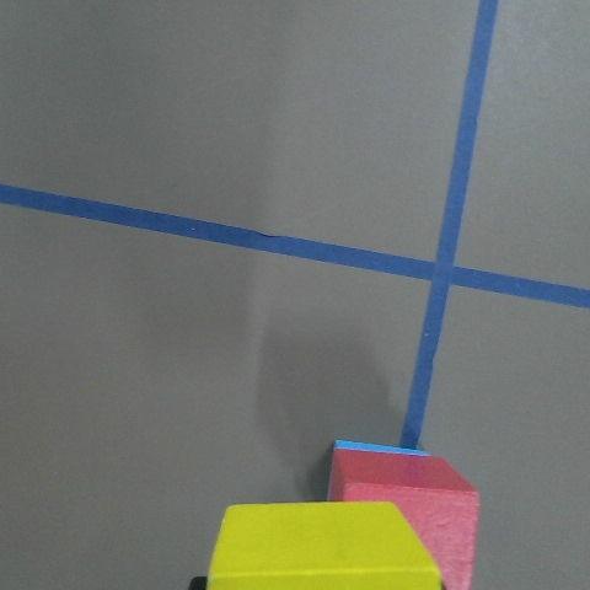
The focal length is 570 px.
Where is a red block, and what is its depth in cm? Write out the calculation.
Pixel: (438, 500)
Endpoints: (349, 450), (474, 546)
Apparent size = √((474 - 349)² + (546 - 450)²) = 158 px
Physical size ≈ 6.9 cm
Distance from the camera = focal length · physical size / apparent size = 570 · 6.9 / 158 = 24.9 cm
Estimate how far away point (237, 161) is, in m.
0.300
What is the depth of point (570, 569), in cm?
30.3
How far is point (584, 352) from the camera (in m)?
0.301
